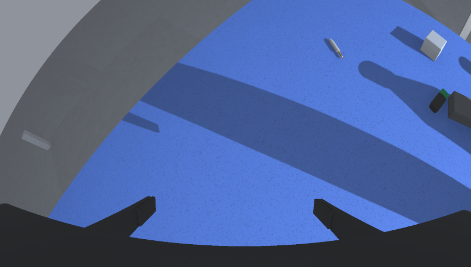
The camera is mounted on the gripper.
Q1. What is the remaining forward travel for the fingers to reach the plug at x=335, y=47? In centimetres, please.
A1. 17.9 centimetres.

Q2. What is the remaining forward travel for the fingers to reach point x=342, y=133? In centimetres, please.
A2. 13.4 centimetres.

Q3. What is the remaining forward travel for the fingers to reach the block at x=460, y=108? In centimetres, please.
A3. 6.6 centimetres.

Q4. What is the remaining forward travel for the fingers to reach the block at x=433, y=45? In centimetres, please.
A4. 10.4 centimetres.

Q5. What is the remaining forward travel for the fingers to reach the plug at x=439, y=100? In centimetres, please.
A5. 9.0 centimetres.

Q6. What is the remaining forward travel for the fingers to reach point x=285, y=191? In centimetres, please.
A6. 12.9 centimetres.

